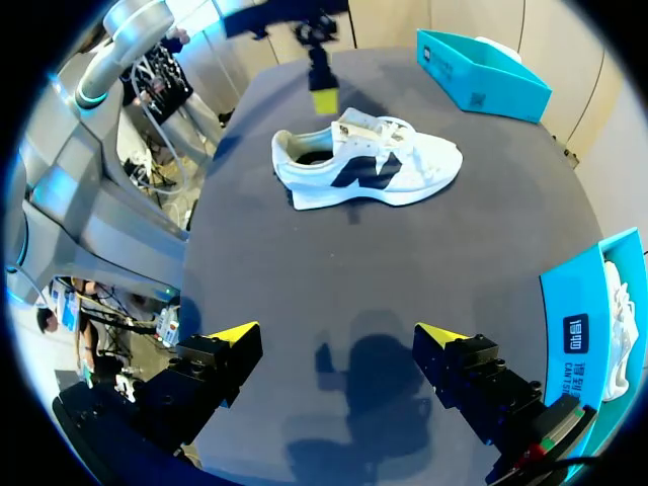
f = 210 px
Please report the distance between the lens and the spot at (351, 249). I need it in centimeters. 30 cm
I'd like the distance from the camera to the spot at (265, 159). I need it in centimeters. 40 cm
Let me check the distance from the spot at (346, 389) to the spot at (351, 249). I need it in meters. 0.19 m
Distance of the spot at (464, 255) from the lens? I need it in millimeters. 267 mm
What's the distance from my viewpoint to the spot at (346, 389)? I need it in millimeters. 235 mm
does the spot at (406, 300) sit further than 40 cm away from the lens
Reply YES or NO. NO
